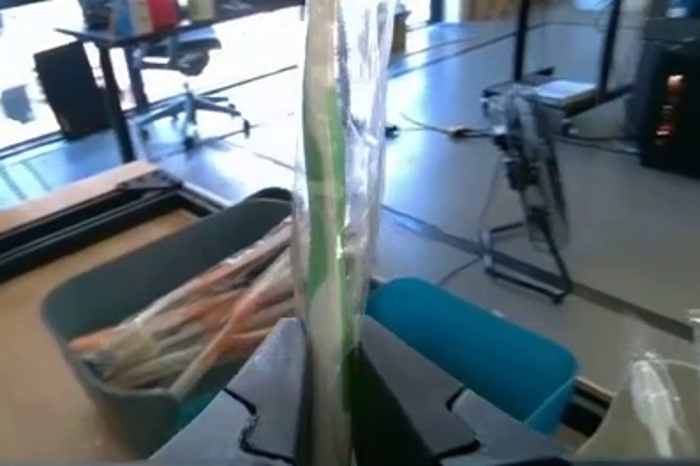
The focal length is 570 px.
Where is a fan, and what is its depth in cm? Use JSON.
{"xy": [522, 122], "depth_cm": 175.4}
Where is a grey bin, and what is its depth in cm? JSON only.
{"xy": [108, 293], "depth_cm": 40.5}
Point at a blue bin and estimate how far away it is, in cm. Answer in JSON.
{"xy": [515, 366], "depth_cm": 32.9}
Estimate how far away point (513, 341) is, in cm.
32.4
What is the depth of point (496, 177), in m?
2.496
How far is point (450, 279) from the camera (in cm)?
188.9
